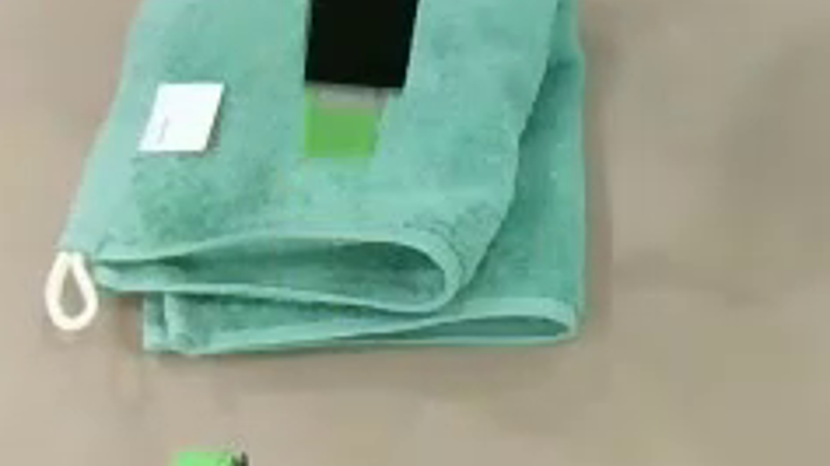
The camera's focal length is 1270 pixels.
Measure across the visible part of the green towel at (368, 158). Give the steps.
Actual size ≈ 20.6 cm
Edges: (87, 164), (581, 155)
Size in the image = √((581 − 87)² + (164 − 155)²) = 494 px
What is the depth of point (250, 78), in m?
0.530
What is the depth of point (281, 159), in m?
0.497
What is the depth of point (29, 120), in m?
0.524
